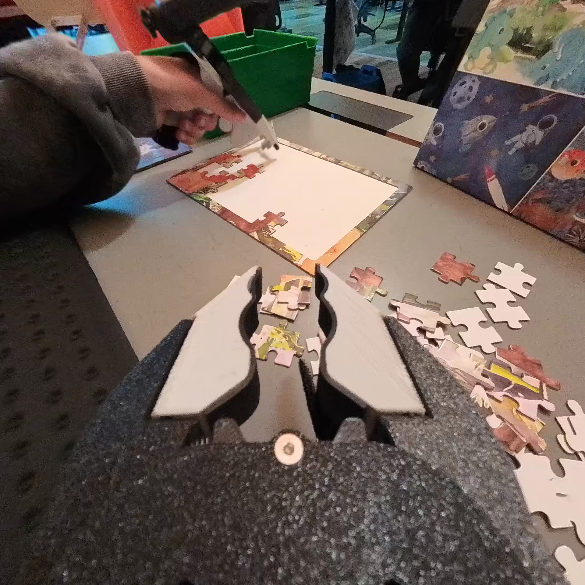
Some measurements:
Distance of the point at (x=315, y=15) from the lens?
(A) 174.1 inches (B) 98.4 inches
(A)
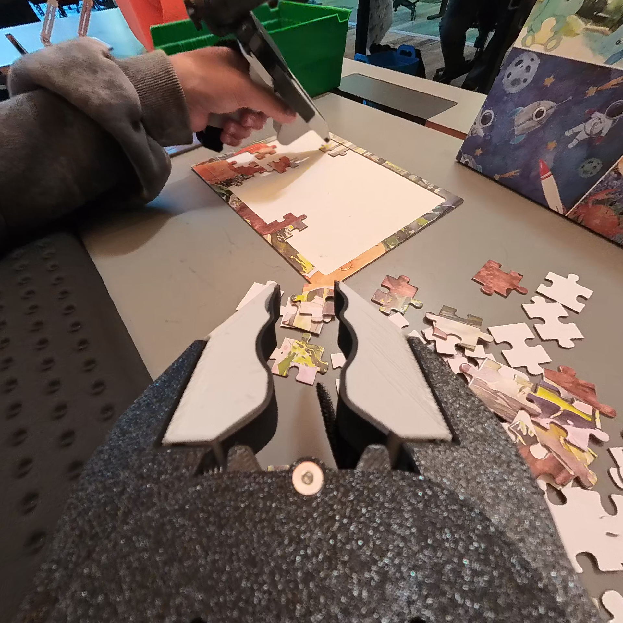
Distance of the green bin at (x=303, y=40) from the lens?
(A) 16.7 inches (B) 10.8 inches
(A)
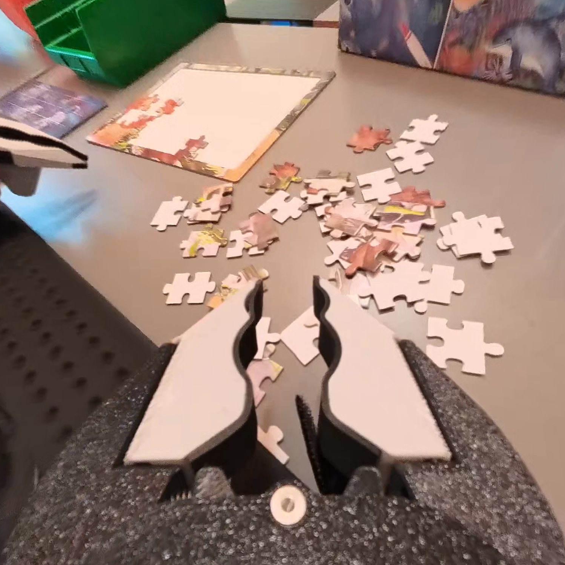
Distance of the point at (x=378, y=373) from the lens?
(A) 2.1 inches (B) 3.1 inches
(B)
